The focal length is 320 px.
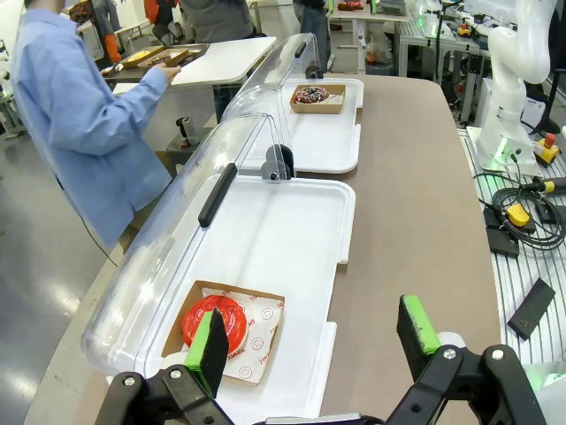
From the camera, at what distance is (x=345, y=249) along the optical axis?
0.489 metres

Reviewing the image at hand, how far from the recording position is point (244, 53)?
53.19 inches

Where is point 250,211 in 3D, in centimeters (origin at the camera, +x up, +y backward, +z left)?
(1.1, -58.9, 5.8)

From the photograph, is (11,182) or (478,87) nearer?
(478,87)

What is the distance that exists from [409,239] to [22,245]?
2567mm

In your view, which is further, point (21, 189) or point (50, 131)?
point (21, 189)

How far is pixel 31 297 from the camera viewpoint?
5.033 ft

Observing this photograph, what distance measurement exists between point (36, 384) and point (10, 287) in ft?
2.729

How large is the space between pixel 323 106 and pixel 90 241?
174.8 cm

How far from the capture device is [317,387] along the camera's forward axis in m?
0.353

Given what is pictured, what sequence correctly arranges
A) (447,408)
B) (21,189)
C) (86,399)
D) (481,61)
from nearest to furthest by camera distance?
(447,408)
(86,399)
(481,61)
(21,189)

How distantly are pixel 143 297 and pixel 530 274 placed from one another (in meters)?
0.762

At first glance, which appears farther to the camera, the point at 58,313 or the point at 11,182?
the point at 11,182

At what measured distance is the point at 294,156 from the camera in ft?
2.249

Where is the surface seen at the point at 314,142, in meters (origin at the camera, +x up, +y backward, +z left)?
(0.169, -0.719, -0.073)

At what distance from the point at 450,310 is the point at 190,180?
416mm

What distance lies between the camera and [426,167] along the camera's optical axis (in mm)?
630

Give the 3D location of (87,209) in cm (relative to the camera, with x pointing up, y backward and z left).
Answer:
(1.6, -60.4, 42.0)

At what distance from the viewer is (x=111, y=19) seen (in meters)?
3.108

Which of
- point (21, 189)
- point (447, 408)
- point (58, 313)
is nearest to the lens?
point (447, 408)

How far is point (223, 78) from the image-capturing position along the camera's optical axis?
3.805 feet

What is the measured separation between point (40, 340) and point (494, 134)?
226.2 centimetres

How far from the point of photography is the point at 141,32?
4647 millimetres
